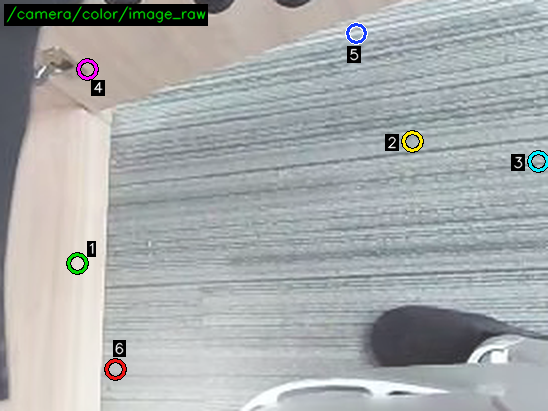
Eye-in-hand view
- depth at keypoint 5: 26.2 inches.
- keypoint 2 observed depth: 24.8 inches.
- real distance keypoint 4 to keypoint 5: 11.4 inches.
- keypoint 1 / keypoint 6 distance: 4.7 inches.
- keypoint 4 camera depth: 23.2 inches.
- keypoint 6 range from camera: 25.6 inches.
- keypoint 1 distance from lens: 25.0 inches.
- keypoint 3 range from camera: 23.7 inches.
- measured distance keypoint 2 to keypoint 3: 4.1 inches.
